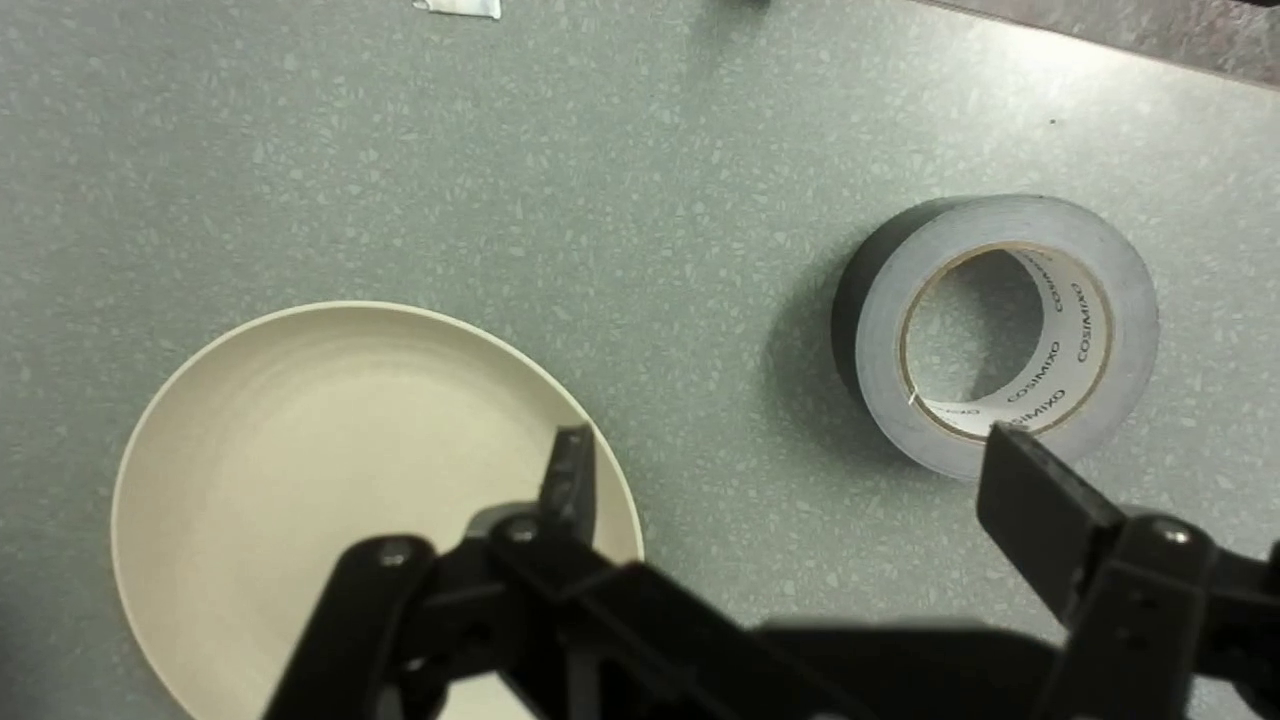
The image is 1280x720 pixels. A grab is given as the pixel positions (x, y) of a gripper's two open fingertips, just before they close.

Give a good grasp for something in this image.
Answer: [[1001, 278], [1052, 179]]

